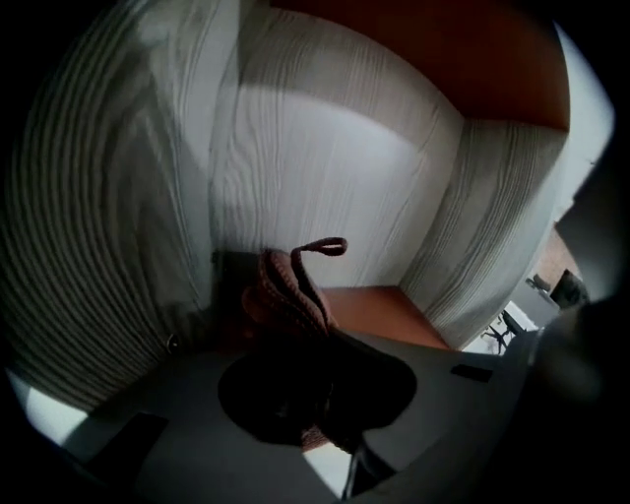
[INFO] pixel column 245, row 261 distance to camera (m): 0.143
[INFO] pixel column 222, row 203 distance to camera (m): 0.103
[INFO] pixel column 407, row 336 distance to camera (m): 0.138
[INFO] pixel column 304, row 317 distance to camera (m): 0.089
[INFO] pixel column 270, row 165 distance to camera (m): 0.106
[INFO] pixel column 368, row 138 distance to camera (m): 0.109
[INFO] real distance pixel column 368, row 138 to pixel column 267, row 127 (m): 0.086
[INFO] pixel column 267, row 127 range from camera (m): 0.090
